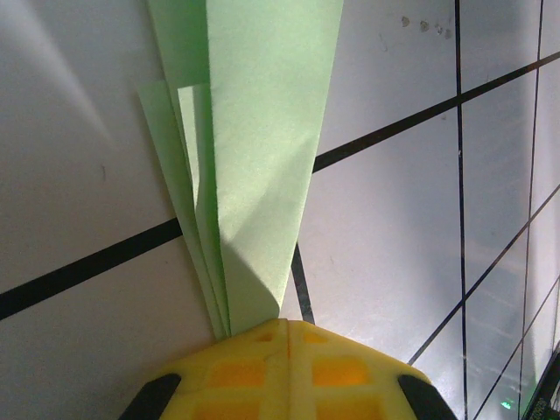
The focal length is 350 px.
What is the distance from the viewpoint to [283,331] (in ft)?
0.271

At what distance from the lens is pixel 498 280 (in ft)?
0.685

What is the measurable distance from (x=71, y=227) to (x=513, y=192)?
0.226 metres

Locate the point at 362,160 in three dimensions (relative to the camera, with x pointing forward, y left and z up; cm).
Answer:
(10.7, -2.6, 1.6)

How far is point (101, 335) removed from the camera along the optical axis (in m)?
0.065

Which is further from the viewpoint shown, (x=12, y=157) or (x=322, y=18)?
(x=322, y=18)

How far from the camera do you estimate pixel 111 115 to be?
60mm

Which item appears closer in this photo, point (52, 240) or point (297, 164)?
point (52, 240)

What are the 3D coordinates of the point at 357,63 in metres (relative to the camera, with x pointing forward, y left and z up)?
(0.099, -0.023, 0.043)

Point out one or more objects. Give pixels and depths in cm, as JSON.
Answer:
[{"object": "plane", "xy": [263, 131], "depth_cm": 7.6}]

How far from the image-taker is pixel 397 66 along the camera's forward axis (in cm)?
11.1

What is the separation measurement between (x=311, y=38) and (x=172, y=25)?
3.3 centimetres

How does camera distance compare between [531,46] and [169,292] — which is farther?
[531,46]

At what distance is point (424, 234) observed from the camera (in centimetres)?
14.0

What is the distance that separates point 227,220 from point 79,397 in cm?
4.3

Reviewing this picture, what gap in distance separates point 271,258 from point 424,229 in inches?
3.20

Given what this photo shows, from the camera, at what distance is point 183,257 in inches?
2.90

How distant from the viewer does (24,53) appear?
51mm
